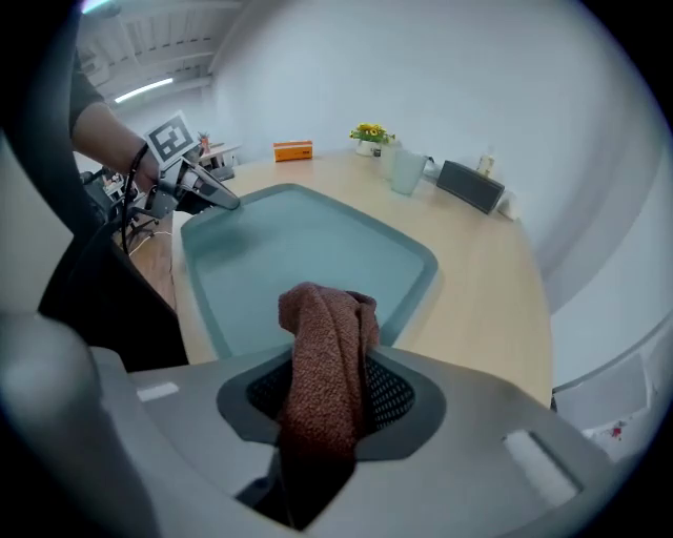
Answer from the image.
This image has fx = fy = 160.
In terms of depth, which comes first from the camera: the cloth near (327, 352) or pixel (245, 153)?

The cloth near (327, 352).

Which is nearest the camera out of pixel (229, 154) and pixel (306, 316)?

Pixel (306, 316).

Pixel (249, 390): more than 10 cm from the lens or not? Write 1 for yes and 0 for no.

0

distance camera pixel (327, 389)

6.3 cm.

How far is it from pixel (245, 153) over to the cloth near (327, 352)?

301.4 cm.

